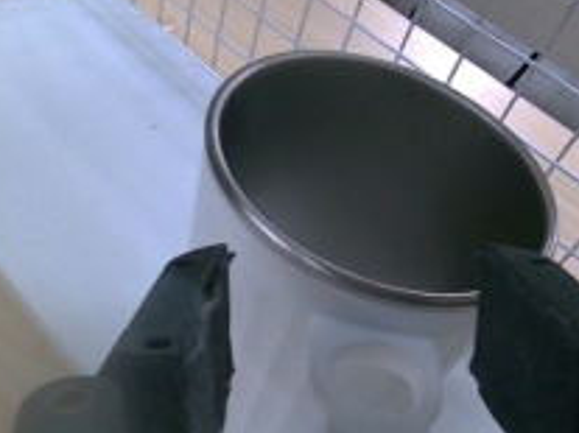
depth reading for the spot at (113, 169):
10.6 inches
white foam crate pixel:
White foam crate not found
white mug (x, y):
(269, 258)
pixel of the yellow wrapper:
Not in this picture
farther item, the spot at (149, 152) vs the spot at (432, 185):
The spot at (149, 152)
